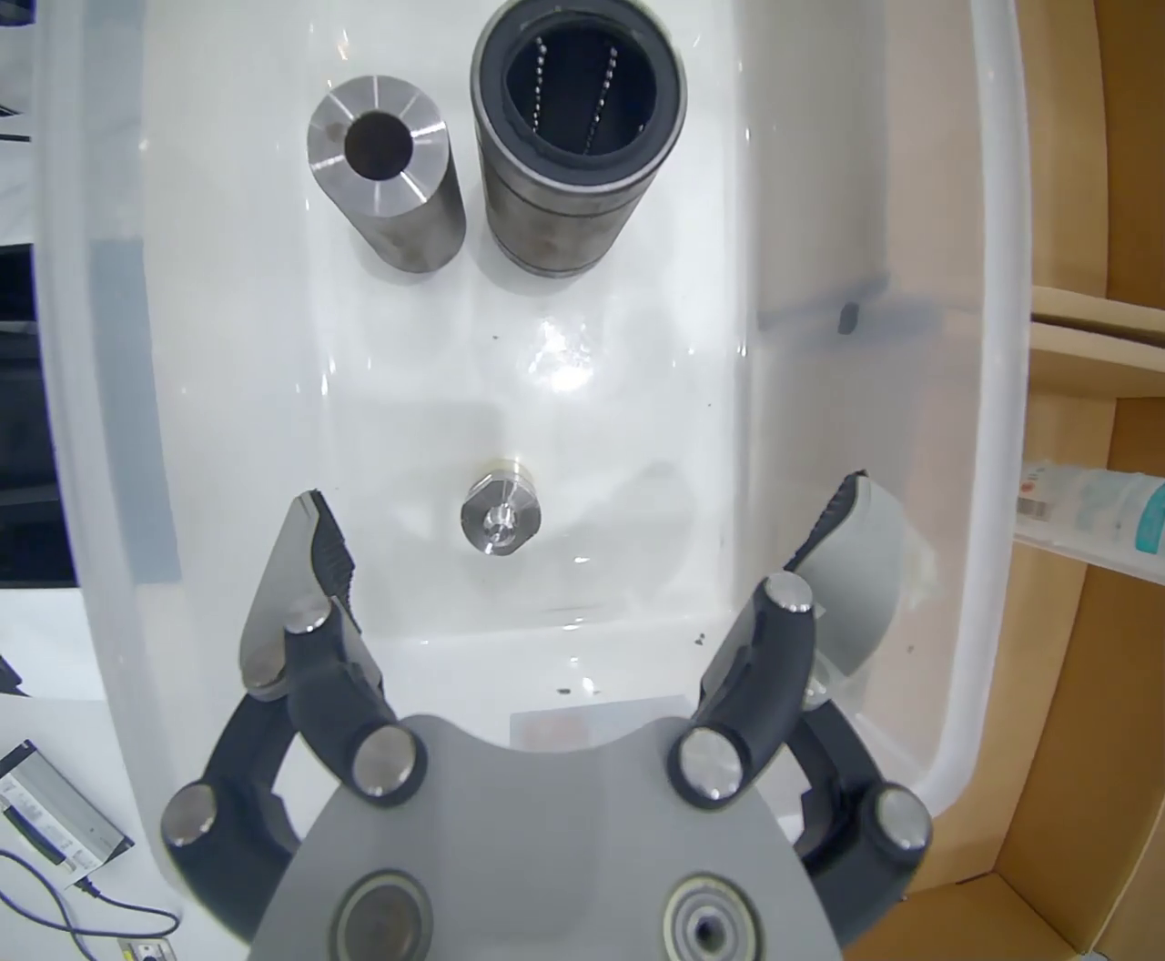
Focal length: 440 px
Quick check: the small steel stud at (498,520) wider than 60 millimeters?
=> nope
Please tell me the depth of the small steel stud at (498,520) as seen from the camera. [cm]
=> ~13 centimeters
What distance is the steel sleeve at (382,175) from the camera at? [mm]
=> ~121 millimeters
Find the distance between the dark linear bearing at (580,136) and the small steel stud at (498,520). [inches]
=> ~5 inches
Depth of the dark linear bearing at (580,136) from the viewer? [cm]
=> ~13 centimeters
